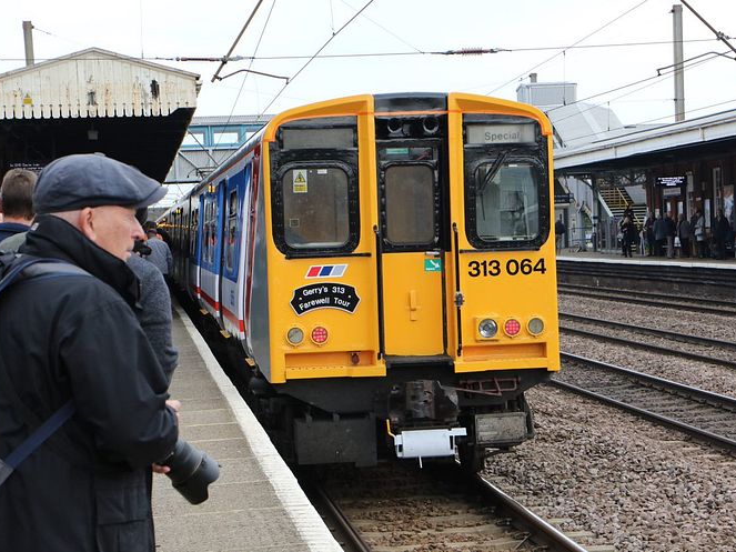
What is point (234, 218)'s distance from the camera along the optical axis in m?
10.2

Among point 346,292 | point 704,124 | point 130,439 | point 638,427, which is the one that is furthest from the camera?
point 704,124

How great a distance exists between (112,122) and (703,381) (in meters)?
10.6

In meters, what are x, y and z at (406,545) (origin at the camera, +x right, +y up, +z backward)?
(0.25, -1.74, -6.91)

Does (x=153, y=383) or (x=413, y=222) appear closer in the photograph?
(x=153, y=383)

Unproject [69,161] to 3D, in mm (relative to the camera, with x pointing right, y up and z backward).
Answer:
(-761, 291, -2736)

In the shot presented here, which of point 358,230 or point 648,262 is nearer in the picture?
point 358,230

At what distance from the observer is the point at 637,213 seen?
168ft

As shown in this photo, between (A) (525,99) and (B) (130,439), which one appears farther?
(A) (525,99)

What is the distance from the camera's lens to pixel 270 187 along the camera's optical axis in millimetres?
7765

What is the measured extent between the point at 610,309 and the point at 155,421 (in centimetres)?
2118

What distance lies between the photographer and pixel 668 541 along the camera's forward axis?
6.72m

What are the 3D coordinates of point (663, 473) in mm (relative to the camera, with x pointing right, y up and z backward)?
(2337, -1564, -8427)

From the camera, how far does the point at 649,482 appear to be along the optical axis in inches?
324

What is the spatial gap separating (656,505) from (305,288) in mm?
2949

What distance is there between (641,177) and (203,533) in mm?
36611

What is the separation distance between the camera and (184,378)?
10763 mm

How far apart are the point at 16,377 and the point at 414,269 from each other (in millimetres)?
5501

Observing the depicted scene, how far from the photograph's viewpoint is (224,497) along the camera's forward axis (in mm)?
5985

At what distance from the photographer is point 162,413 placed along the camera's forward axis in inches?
100

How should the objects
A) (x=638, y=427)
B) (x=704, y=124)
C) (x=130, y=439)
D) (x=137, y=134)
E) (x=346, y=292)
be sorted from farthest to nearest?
(x=704, y=124) → (x=137, y=134) → (x=638, y=427) → (x=346, y=292) → (x=130, y=439)

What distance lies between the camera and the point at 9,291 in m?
2.50

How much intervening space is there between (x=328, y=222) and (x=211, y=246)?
5481 millimetres
